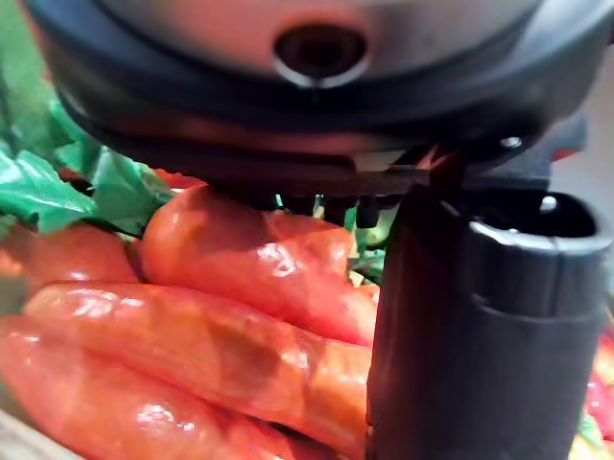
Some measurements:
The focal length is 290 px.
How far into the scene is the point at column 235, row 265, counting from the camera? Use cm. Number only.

9.4

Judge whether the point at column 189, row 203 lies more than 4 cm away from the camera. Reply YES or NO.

YES.

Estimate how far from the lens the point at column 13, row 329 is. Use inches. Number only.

3.0

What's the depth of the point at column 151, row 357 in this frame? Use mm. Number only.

81

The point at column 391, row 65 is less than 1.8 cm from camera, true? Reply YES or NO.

NO.

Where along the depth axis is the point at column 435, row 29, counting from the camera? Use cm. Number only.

3.8

